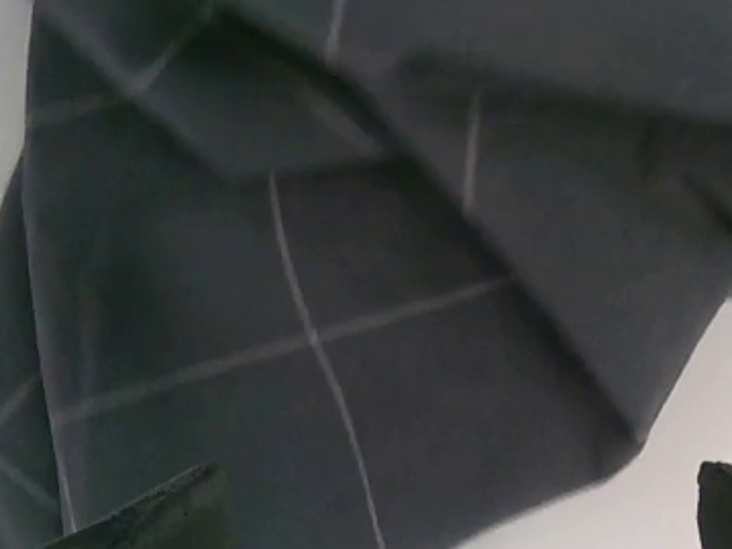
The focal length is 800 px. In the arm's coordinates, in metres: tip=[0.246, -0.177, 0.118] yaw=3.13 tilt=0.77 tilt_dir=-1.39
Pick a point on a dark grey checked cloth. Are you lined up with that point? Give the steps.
Dark grey checked cloth: at (396, 186)
Where the gripper would land if lowered vertically: (517, 417)
Offset right in the picture ≈ -0.035 m
Offset up in the picture ≈ 0.067 m
Picture right, in the arm's axes = (cos(yaw), sin(yaw)) = (cos(3.13), sin(3.13)) = (-1.000, 0.012)
Picture up, in the arm's axes = (-sin(yaw), cos(yaw)) = (-0.012, -1.000)
Move = offset right × picture right + offset up × picture up = -0.035 × (-1.000, 0.012) + 0.067 × (-0.012, -1.000) = (0.034, -0.067) m
Target = tip + move = (0.246, -0.177) + (0.034, -0.067) = (0.280, -0.244) m
Distance to move = √(0.034² + (-0.067)²) = 0.075 m
Lined up (within 0.02 m)? 0.075 ≥ 0.02, so no
